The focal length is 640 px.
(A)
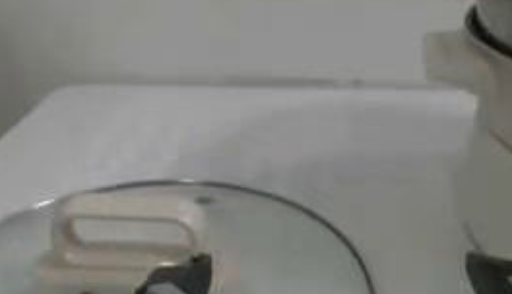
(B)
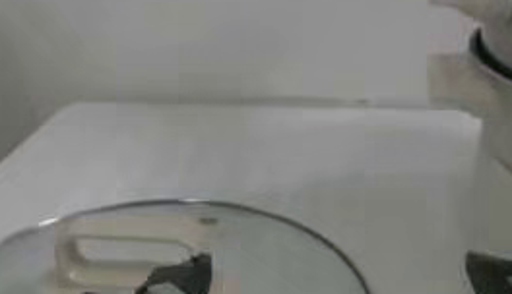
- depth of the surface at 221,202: 21 inches.
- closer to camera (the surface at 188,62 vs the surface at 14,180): The surface at 14,180.
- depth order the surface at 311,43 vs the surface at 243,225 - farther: The surface at 311,43.
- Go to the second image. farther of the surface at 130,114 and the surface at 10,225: The surface at 130,114.
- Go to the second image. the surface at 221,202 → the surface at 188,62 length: 10 inches.
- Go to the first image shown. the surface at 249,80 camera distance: 29 inches.
